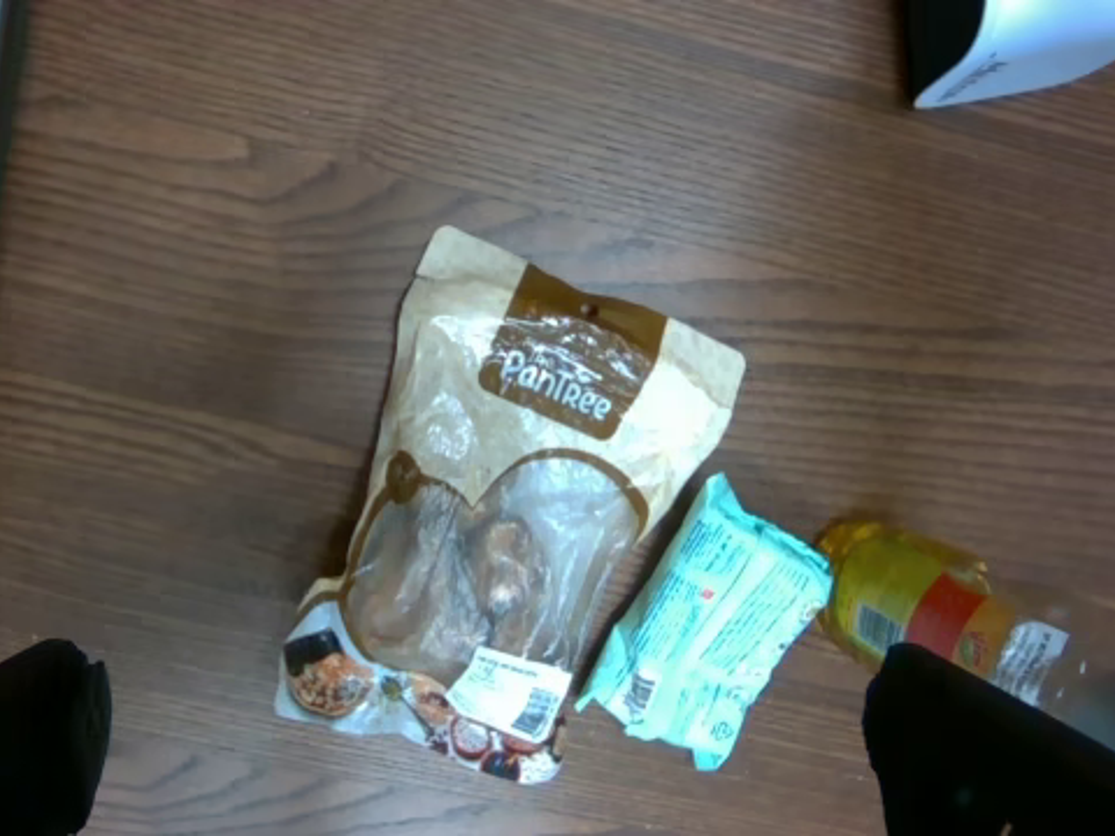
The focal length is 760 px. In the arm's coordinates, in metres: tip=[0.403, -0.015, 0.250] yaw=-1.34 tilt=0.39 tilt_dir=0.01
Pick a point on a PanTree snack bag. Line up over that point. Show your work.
PanTree snack bag: pixel (563, 395)
Going straight down, the gripper lands at: (412, 457)
Error right in the image ≈ 0.066 m
Error up in the image ≈ 0.026 m
Image right, in the arm's axes = (cos(yaw), sin(yaw)) = (cos(-1.34), sin(-1.34)) = (0.229, -0.973)
Image up, in the arm's axes = (-sin(yaw), cos(yaw)) = (0.973, 0.229)
Move = error right × image right + error up × image up = 0.066 × (0.229, -0.973) + 0.026 × (0.973, 0.229) = (0.040, -0.058) m
Goal = tip + move = (0.403, -0.015) + (0.040, -0.058) = (0.443, -0.073) m
Length of the move = √(0.040² + (-0.058)²) = 0.070 m
Lined up before the move (within 0.02 m)? 0.070 ≥ 0.02, so no
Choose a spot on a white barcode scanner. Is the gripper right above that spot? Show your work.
White barcode scanner: pixel (993, 47)
Going straight down, the gripper lands at: (412, 457)
Error right in the image ≈ 0.226 m
Error up in the image ≈ 0.167 m
Image right, in the arm's axes = (cos(yaw), sin(yaw)) = (cos(-1.34), sin(-1.34)) = (0.229, -0.973)
Image up, in the arm's axes = (-sin(yaw), cos(yaw)) = (0.973, 0.229)
Move = error right × image right + error up × image up = 0.226 × (0.229, -0.973) + 0.167 × (0.973, 0.229) = (0.214, -0.182) m
Goal = tip + move = (0.403, -0.015) + (0.214, -0.182) = (0.617, -0.197) m
Length of the move = √(0.214² + (-0.182)²) = 0.281 m
Lined up (within 0.02 m)? 0.281 ≥ 0.02, so no
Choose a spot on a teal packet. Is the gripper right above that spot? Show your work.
Teal packet: pixel (732, 595)
Going straight down, the gripper lands at: (412, 457)
Error right in the image ≈ 0.143 m
Error up in the image ≈ -0.062 m
Image right, in the arm's axes = (cos(yaw), sin(yaw)) = (cos(-1.34), sin(-1.34)) = (0.229, -0.973)
Image up, in the arm's axes = (-sin(yaw), cos(yaw)) = (0.973, 0.229)
Move = error right × image right + error up × image up = 0.143 × (0.229, -0.973) + (-0.062) × (0.973, 0.229) = (-0.028, -0.153) m
Goal = tip + move = (0.403, -0.015) + (-0.028, -0.153) = (0.375, -0.168) m
Length of the move = √((-0.028)² + (-0.153)²) = 0.156 m
Lined up (within 0.02 m)? 0.156 ≥ 0.02, so no
